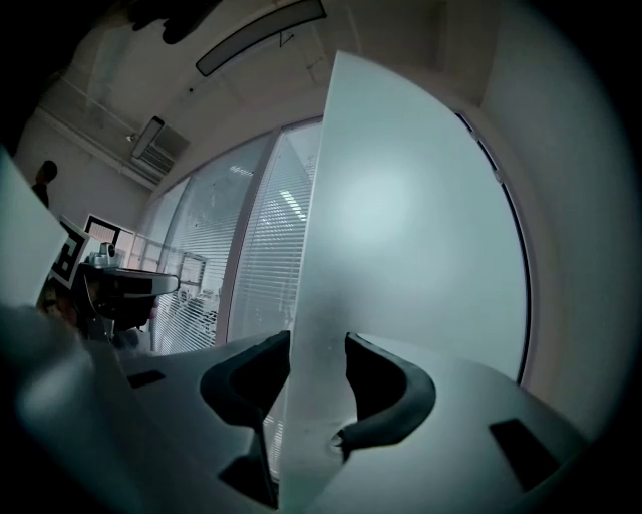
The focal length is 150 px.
Which is further into the scene, the point at (270, 265) or the point at (234, 201)?
the point at (234, 201)

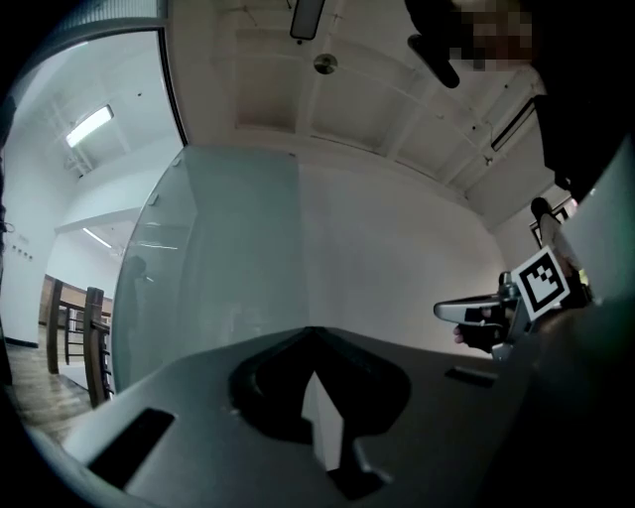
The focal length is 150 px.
Which is further into the scene, the point at (433, 211) or the point at (380, 158)?
the point at (380, 158)

